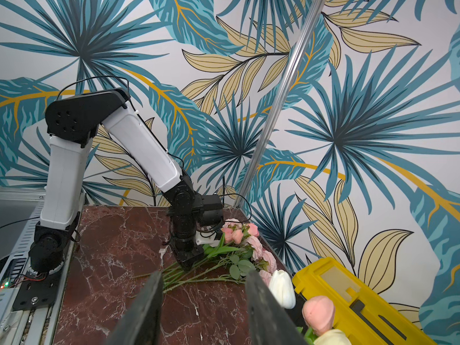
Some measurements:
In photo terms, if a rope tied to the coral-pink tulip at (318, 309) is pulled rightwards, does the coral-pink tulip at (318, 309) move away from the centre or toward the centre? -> Away from the centre
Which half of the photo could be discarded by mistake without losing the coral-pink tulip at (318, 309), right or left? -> Left
